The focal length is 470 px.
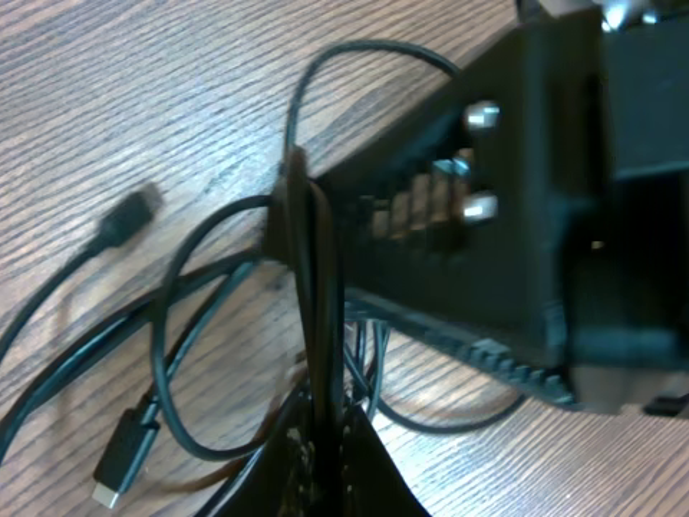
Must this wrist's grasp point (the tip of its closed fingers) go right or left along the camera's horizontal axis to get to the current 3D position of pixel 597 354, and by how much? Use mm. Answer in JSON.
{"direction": "right", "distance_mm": 44}

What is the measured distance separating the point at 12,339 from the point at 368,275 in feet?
0.612

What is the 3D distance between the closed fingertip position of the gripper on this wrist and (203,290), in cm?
14.6

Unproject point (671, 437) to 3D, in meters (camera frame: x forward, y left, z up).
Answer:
(0.297, -0.207, -0.113)

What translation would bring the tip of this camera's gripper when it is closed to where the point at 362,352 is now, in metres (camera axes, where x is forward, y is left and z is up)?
(0.146, -0.012, -0.015)

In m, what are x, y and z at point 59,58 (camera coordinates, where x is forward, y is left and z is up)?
(0.208, 0.130, 0.091)

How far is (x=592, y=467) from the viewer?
282 millimetres

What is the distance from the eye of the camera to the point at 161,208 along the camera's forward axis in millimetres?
219

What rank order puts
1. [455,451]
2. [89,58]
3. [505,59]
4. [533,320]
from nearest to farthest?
[533,320]
[505,59]
[89,58]
[455,451]

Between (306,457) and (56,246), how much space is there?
0.190m

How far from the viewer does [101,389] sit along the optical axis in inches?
8.41

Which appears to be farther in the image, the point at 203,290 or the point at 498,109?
the point at 203,290

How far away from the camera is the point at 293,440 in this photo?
0.073 m

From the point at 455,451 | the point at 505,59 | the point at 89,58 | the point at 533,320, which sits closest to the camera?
the point at 533,320

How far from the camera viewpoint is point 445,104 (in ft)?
0.335

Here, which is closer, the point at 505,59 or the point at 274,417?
the point at 505,59

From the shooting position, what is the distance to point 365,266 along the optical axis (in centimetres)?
10.6

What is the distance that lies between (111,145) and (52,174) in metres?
0.029

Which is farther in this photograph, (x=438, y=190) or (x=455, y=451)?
(x=455, y=451)

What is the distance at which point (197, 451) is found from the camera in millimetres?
222

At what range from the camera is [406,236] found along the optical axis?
0.100m

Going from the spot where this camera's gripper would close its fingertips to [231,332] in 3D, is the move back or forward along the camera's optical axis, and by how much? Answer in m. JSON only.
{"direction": "forward", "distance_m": 0.133}

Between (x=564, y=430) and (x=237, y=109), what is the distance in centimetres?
25.8

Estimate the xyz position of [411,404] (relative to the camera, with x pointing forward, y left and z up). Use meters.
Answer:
(0.252, -0.036, -0.079)

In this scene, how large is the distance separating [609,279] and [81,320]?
0.704 ft

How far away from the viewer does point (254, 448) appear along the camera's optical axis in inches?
9.06

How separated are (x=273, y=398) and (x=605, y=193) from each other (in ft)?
0.639
